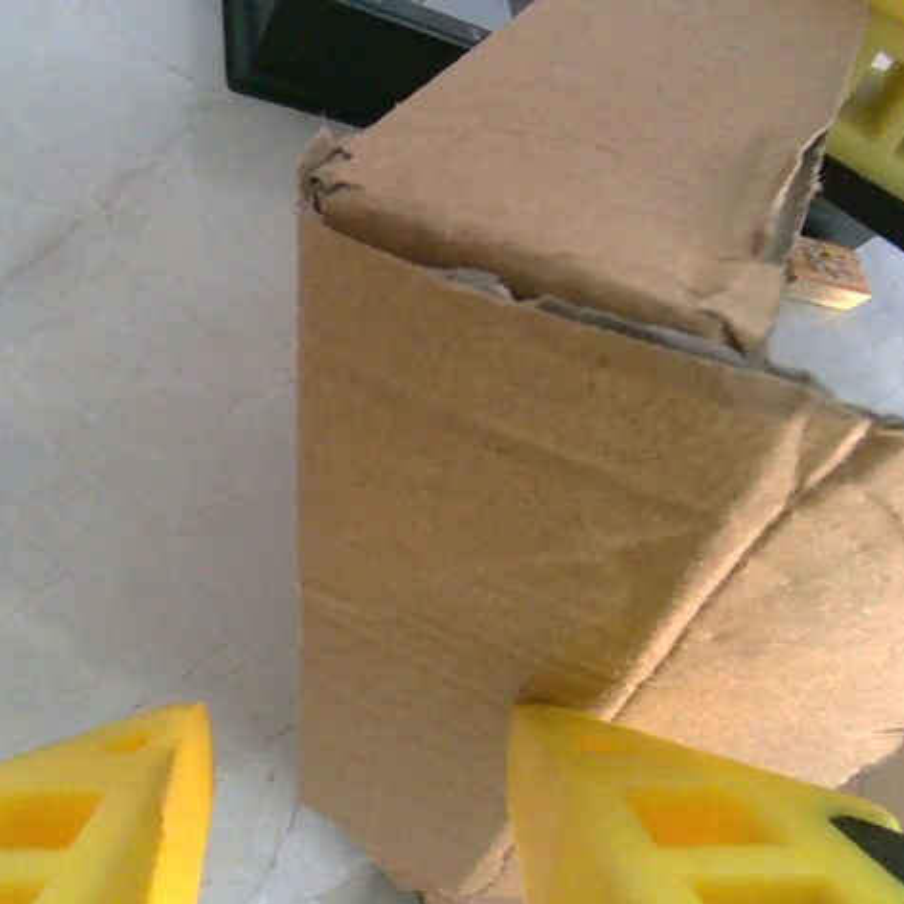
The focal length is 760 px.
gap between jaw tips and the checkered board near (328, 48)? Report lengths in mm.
approximately 232 mm
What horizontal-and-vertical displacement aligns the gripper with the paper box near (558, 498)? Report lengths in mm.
right 18 mm; up 40 mm
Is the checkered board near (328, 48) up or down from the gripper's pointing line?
up
